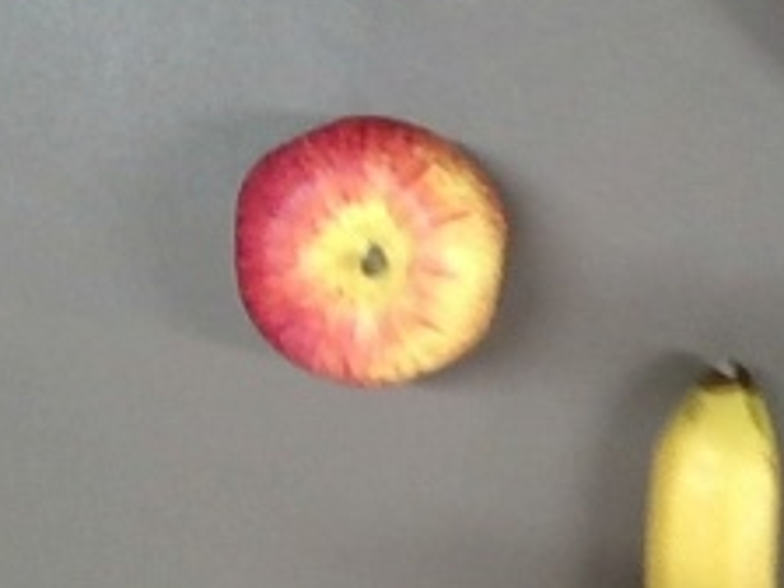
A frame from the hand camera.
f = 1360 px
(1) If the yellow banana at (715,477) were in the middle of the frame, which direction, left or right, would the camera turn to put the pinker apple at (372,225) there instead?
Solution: left
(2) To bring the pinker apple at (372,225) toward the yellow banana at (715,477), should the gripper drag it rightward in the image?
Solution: yes
